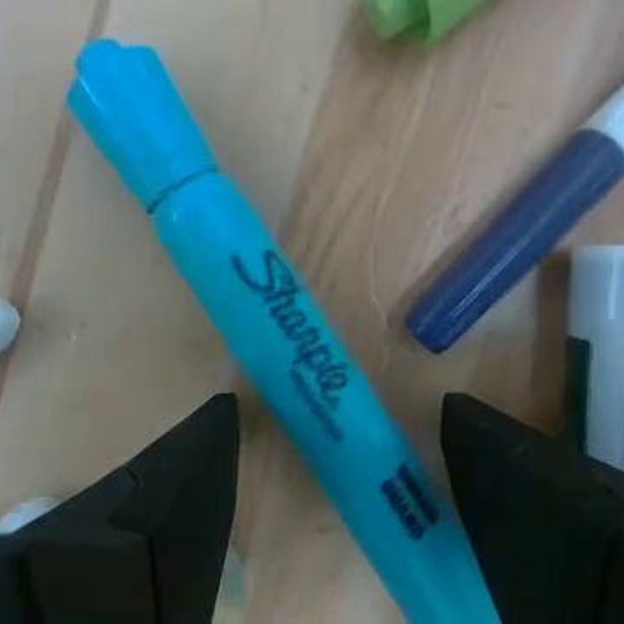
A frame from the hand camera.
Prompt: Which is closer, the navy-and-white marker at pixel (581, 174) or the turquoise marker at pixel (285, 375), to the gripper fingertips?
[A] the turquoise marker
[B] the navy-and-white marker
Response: A

